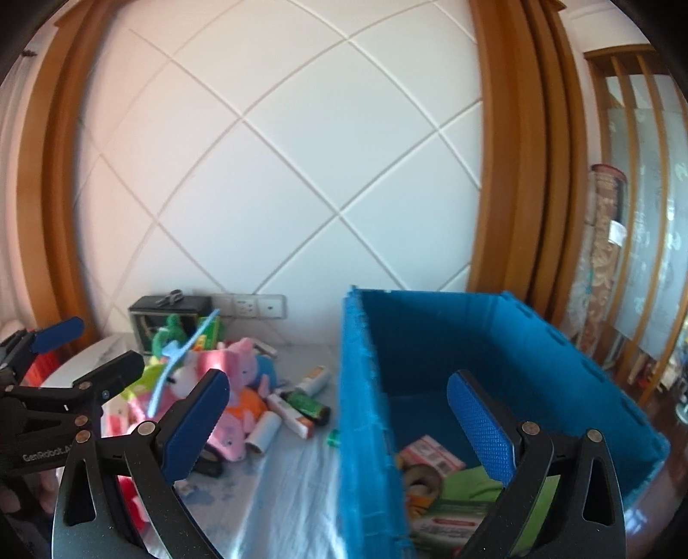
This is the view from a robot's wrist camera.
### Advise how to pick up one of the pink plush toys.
Grip its soft body gently.

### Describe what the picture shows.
Black gripper fingers with blue pads reach toward a table holding a pile of colourful toys and small items beside an open blue crate, in front of a white wall with diagonal lines.

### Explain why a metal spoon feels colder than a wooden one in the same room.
Metal conducts heat away from your hand faster than wood does.

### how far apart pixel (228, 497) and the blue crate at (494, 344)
Approx. 66.7 cm

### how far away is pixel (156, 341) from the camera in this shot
Approx. 55.1 cm

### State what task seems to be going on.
Sorting items between table and crate

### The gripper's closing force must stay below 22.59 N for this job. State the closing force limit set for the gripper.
22.59 N

